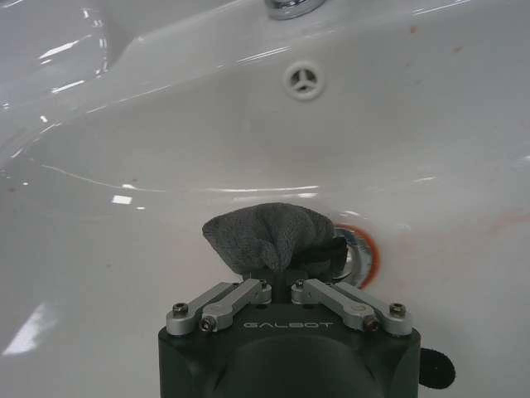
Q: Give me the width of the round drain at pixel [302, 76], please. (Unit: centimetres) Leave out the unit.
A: 2.7
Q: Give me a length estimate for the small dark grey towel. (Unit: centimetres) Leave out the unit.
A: 8.8
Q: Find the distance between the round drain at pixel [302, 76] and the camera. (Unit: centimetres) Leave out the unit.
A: 21.7
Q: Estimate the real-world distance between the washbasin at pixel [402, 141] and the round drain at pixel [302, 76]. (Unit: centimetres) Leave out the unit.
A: 8.4
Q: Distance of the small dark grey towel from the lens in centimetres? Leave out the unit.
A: 21.2
